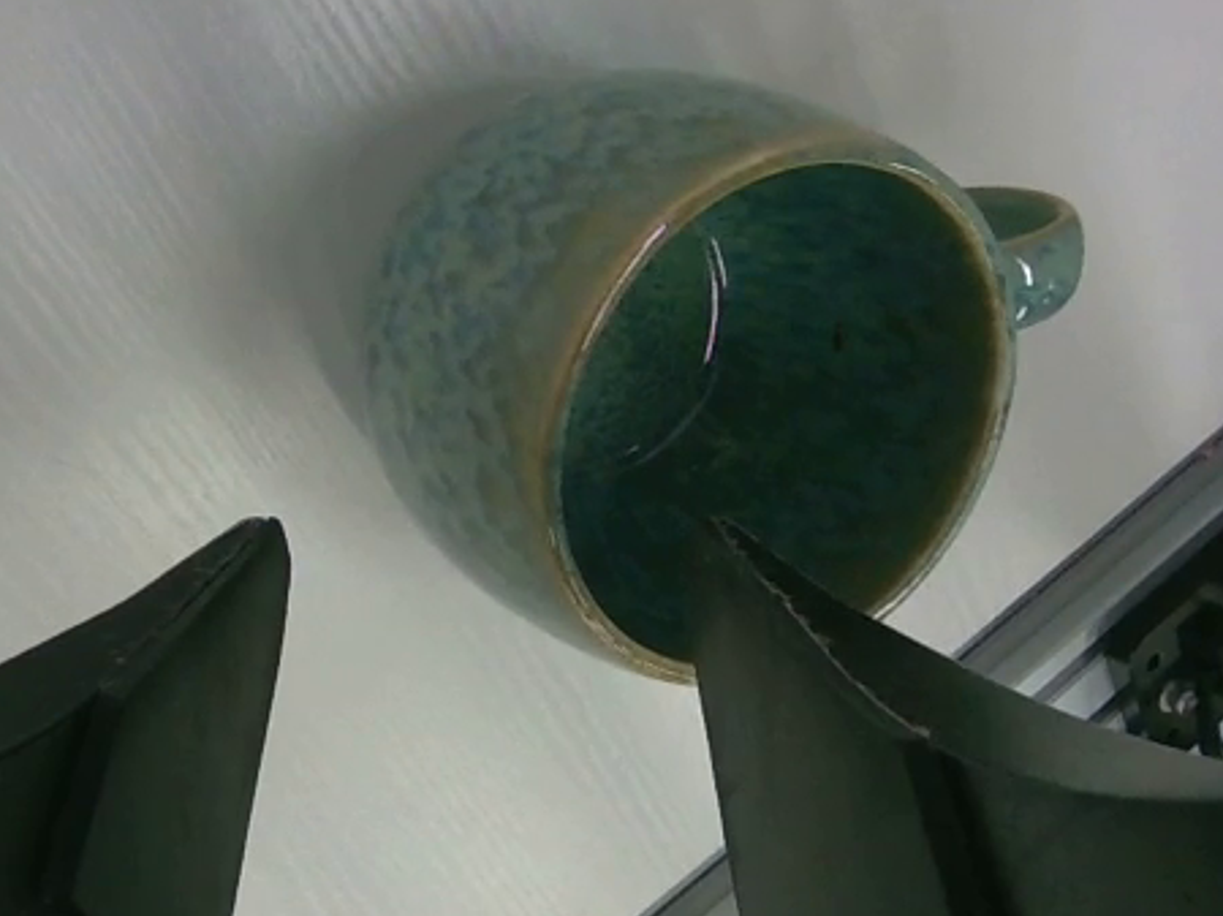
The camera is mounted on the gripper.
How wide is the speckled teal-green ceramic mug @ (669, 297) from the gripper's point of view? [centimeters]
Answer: Around 11.4 centimeters.
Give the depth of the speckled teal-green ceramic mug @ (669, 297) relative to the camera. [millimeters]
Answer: Around 233 millimeters.
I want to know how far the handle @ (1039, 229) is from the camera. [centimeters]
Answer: Around 20.0 centimeters.
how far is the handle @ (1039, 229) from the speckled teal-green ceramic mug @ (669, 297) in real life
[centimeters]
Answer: Around 7.3 centimeters.
